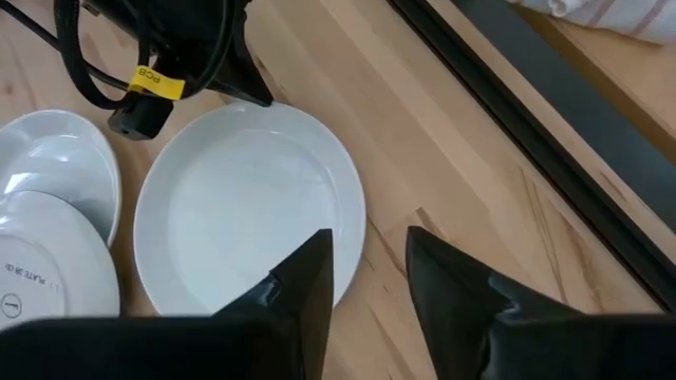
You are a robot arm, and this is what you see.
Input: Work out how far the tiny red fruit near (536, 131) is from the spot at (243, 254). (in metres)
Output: Not in view.
Input: How far apart, point to point, are the spot at (432, 135) and the spot at (319, 114) in metres?
Output: 0.112
Input: What distance is there between the spot at (336, 55) and the spot at (314, 65) in metres?
Output: 0.025
